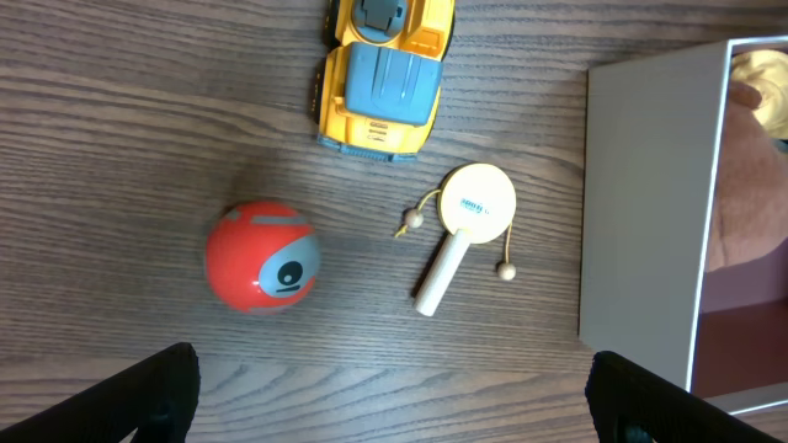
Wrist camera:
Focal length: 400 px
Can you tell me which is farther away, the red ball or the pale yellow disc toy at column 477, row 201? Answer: The pale yellow disc toy.
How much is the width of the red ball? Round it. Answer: Approx. 5 centimeters.
